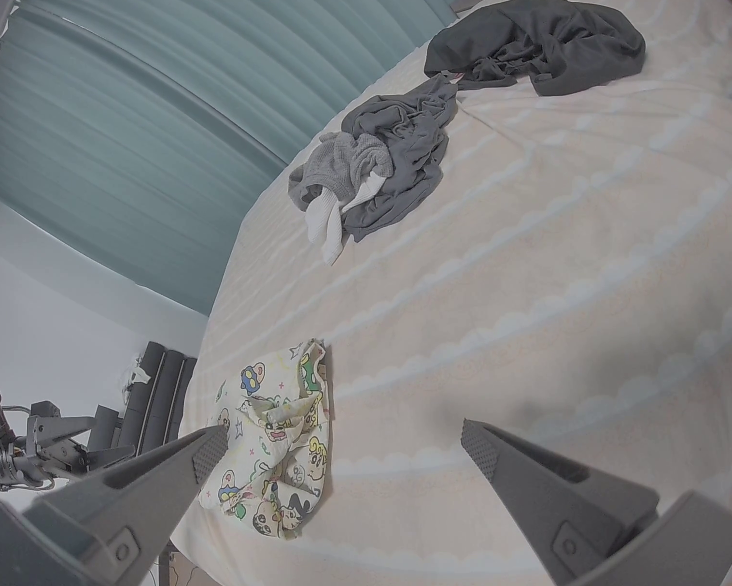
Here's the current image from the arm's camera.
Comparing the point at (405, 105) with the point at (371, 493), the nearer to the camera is the point at (371, 493).
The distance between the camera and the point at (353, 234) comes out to 38.9 centimeters.
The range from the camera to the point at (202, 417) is 46.7 centimeters.
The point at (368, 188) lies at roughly 34.9 centimeters from the camera.
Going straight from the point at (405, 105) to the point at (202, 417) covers 75.9 centimeters.
